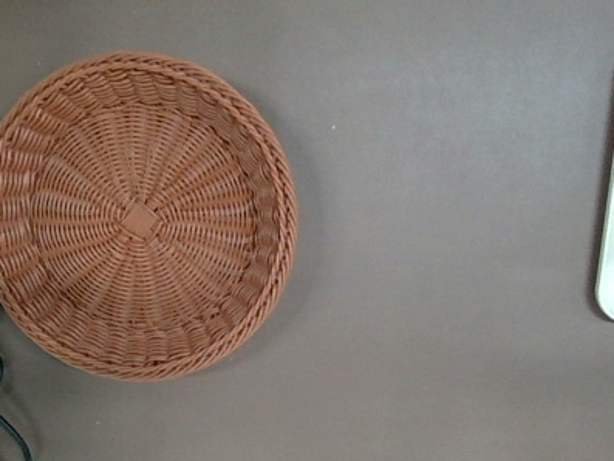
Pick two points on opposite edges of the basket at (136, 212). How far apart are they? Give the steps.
True size ≈ 29.1 cm
Opposite edges: (136, 53), (136, 379)
Size in the image = 379 − 53 = 326 px
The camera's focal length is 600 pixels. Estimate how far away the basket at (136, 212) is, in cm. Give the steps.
Distance = focal length × true size ÷ size in the image = 600 × 29.1 ÷ 326 = 53.6 cm
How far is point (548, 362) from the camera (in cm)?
60.4
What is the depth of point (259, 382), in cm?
62.1
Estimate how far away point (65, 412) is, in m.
0.637
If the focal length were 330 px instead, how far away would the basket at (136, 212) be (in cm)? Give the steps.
Distance = focal length × true size ÷ size in the image = 330 × 29.1 ÷ 326 = 29.5 cm
